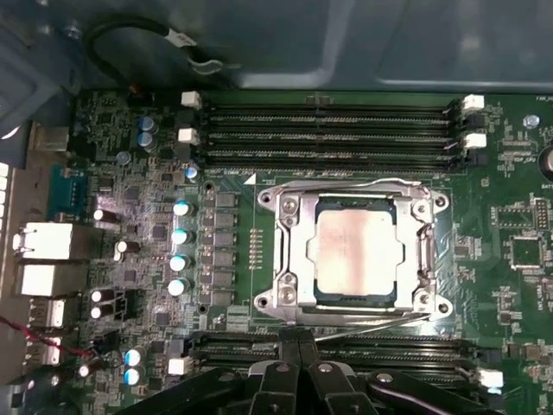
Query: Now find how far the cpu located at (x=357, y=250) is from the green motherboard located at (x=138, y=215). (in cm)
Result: My estimate is 11.9 cm.
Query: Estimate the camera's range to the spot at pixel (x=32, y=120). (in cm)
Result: The spot at pixel (x=32, y=120) sits about 16.7 cm away.
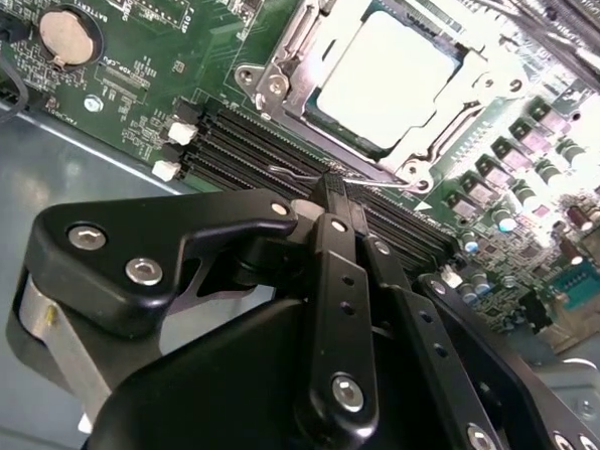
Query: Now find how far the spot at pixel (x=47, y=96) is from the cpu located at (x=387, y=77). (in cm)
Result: My estimate is 14.5 cm.
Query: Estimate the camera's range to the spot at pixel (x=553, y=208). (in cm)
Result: The spot at pixel (x=553, y=208) sits about 19.2 cm away.
